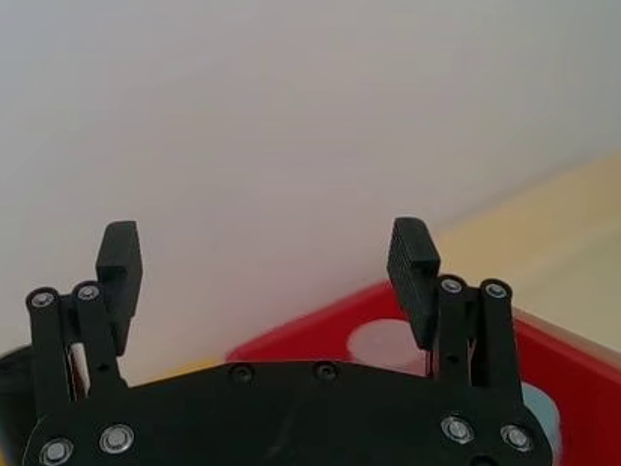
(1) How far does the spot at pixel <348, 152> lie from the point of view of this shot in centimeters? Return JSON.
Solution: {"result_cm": 51.5}
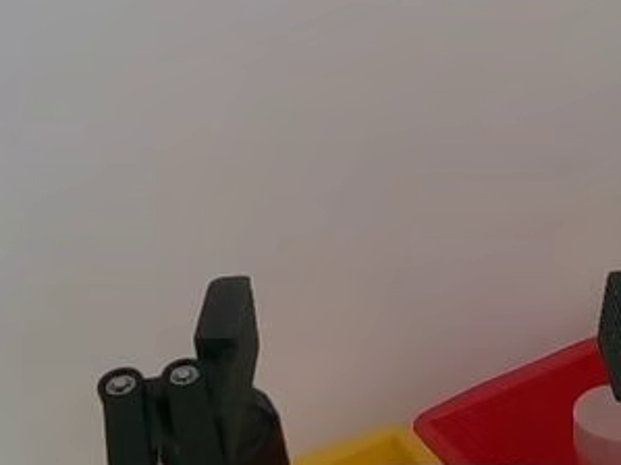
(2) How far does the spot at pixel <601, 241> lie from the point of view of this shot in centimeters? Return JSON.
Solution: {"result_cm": 56.9}
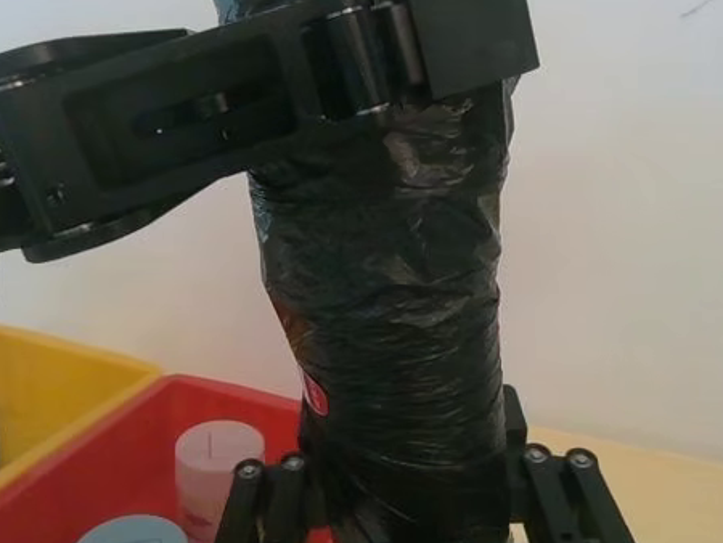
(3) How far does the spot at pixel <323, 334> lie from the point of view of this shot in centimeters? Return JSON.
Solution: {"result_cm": 13.4}
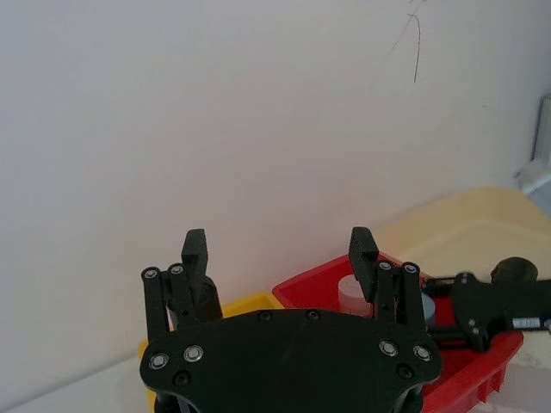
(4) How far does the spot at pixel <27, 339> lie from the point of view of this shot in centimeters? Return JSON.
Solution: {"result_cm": 40.2}
